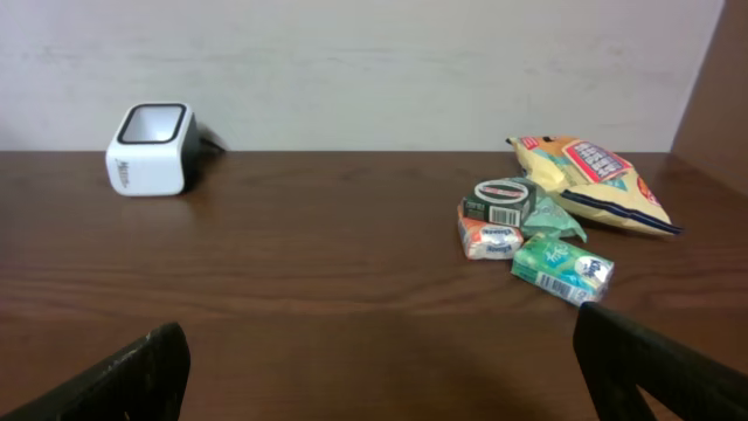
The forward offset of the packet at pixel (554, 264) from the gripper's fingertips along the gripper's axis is 8 inches.
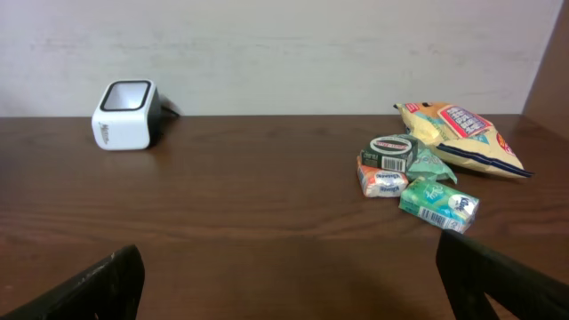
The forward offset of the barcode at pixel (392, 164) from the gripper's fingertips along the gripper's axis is 11 inches.
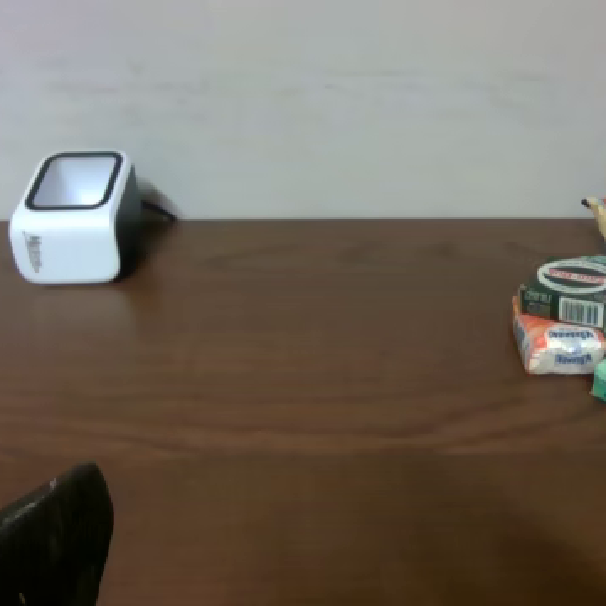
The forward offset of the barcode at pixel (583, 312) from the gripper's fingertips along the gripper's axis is 11 inches.
